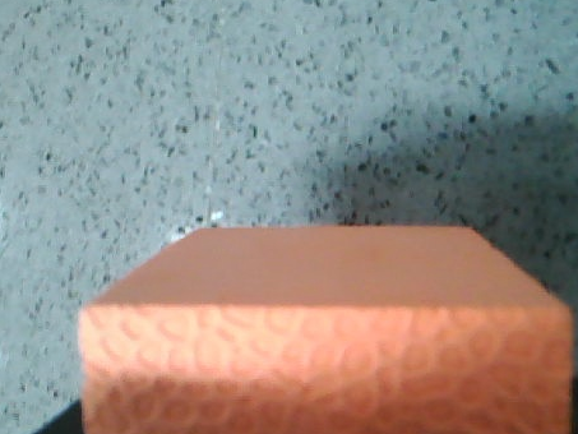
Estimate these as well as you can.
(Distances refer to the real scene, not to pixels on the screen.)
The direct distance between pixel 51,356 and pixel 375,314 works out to 0.16 m.
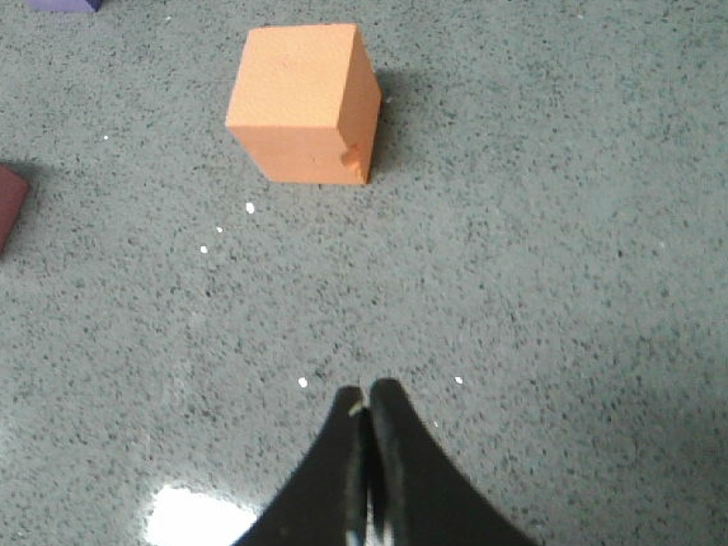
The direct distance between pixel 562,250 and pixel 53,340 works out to 0.29 m.
